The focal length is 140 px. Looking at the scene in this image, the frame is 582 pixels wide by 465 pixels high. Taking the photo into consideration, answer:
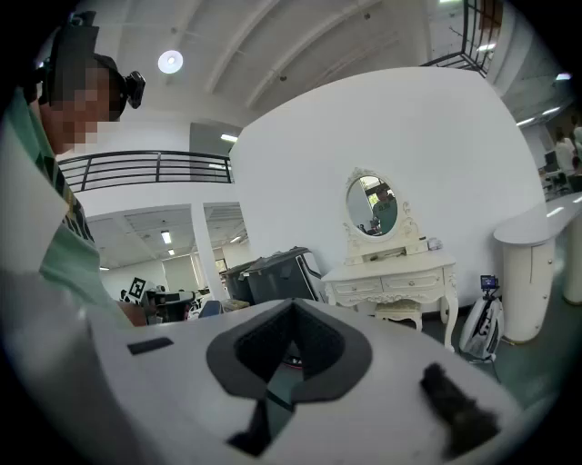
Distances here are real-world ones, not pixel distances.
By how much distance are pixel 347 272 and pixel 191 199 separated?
2.817m

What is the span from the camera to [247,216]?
2699 millimetres

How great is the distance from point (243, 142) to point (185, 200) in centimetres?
169.0

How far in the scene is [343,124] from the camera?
3.885ft

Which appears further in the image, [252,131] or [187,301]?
[252,131]

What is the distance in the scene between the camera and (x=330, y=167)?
4.508 ft

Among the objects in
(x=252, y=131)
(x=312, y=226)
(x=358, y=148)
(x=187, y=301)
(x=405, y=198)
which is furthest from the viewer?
(x=252, y=131)

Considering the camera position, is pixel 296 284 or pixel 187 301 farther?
pixel 296 284

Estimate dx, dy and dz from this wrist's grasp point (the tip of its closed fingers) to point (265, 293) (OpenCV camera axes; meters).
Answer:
(-0.245, 0.503, 1.072)

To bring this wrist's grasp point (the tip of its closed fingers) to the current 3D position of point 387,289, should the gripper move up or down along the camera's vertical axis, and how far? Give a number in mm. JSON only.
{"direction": "down", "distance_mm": 337}

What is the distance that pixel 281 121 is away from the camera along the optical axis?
176.7cm

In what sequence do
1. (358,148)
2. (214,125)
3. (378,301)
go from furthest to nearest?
(214,125) > (358,148) > (378,301)

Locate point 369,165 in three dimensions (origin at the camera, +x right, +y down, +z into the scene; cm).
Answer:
(70.8, -61.9, 110.1)

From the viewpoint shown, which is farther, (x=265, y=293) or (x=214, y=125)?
(x=214, y=125)

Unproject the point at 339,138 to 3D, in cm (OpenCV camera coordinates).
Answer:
(49.2, -99.3, 124.2)

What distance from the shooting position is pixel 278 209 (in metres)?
2.033

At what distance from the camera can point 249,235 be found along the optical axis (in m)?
2.742

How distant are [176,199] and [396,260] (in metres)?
3.237

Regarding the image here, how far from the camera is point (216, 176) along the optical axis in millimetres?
2869

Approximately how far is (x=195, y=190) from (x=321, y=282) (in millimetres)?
2764

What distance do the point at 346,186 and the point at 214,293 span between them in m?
2.589

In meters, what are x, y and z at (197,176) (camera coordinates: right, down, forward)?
(-2.150, -1.273, 2.632)

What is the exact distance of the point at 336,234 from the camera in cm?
144.5

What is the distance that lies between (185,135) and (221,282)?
3.878 metres

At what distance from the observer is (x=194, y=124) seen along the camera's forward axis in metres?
2.923

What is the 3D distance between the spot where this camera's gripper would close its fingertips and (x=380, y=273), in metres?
0.966

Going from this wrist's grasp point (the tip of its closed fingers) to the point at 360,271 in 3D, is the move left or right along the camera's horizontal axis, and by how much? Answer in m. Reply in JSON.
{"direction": "right", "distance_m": 0.550}
